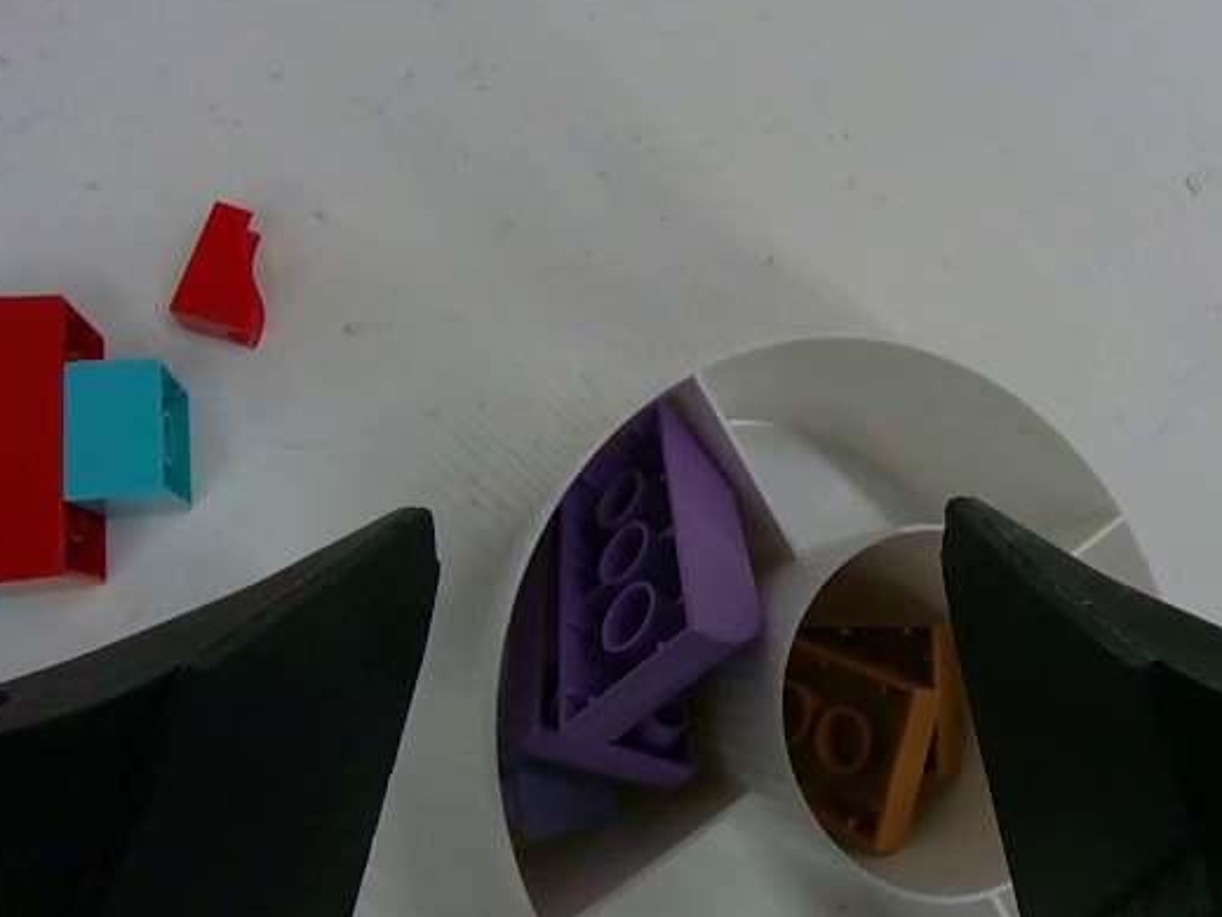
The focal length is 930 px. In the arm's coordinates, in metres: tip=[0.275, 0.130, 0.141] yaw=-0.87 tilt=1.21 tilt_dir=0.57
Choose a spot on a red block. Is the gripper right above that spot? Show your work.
Red block: at (24, 433)
Spot straight below the gripper: (669, 536)
Offset right in the image ≈ -0.125 m
Offset up in the image ≈ 0.029 m
Image right, in the arm's axes = (cos(yaw), sin(yaw)) = (cos(-0.87), sin(-0.87)) = (0.645, -0.764)
Image up, in the arm's axes = (-sin(yaw), cos(yaw)) = (0.764, 0.645)
Move = offset right × image right + offset up × image up = -0.125 × (0.645, -0.764) + 0.029 × (0.764, 0.645) = (-0.058, 0.114) m
Target = tip + move = (0.275, 0.130) + (-0.058, 0.114) = (0.217, 0.244) m
Length of the move = √((-0.058)² + 0.114²) = 0.128 m
Lined up (within 0.02 m)? 0.128 ≥ 0.02, so no
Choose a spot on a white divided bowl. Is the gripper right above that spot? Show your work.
White divided bowl: at (905, 386)
Spot straight below the gripper: (669, 536)
Offset right in the image ≈ 0.063 m
Offset up in the image ≈ 0.041 m
Image right, in the arm's axes = (cos(yaw), sin(yaw)) = (cos(-0.87), sin(-0.87)) = (0.645, -0.764)
Image up, in the arm's axes = (-sin(yaw), cos(yaw)) = (0.764, 0.645)
Move = offset right × image right + offset up × image up = 0.063 × (0.645, -0.764) + 0.041 × (0.764, 0.645) = (0.072, -0.022) m
Target = tip + move = (0.275, 0.130) + (0.072, -0.022) = (0.347, 0.108) m
Length of the move = √(0.072² + (-0.022)²) = 0.075 m
Lined up (within 0.02 m)? 0.075 ≥ 0.02, so no
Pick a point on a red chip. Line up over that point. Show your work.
Red chip: at (215, 278)
Spot straight below the gripper: (669, 536)
Offset right in the image ≈ -0.096 m
Offset up in the image ≈ 0.076 m
Image right, in the arm's axes = (cos(yaw), sin(yaw)) = (cos(-0.87), sin(-0.87)) = (0.645, -0.764)
Image up, in the arm's axes = (-sin(yaw), cos(yaw)) = (0.764, 0.645)
Move = offset right × image right + offset up × image up = -0.096 × (0.645, -0.764) + 0.076 × (0.764, 0.645) = (-0.004, 0.122) m
Target = tip + move = (0.275, 0.130) + (-0.004, 0.122) = (0.271, 0.252) m
Length of the move = √((-0.004)² + 0.122²) = 0.122 m
Lined up already (within 0.02 m)? 0.122 ≥ 0.02, so no
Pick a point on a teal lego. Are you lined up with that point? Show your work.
Teal lego: at (128, 433)
Spot straight below the gripper: (669, 536)
Offset right in the image ≈ -0.105 m
Offset up in the image ≈ 0.030 m
Image right, in the arm's axes = (cos(yaw), sin(yaw)) = (cos(-0.87), sin(-0.87)) = (0.645, -0.764)
Image up, in the arm's axes = (-sin(yaw), cos(yaw)) = (0.764, 0.645)
Move = offset right × image right + offset up × image up = -0.105 × (0.645, -0.764) + 0.030 × (0.764, 0.645) = (-0.045, 0.100) m
Target = tip + move = (0.275, 0.130) + (-0.045, 0.100) = (0.230, 0.230) m
Length of the move = √((-0.045)² + 0.100²) = 0.110 m
Lined up (within 0.02 m)? 0.110 ≥ 0.02, so no
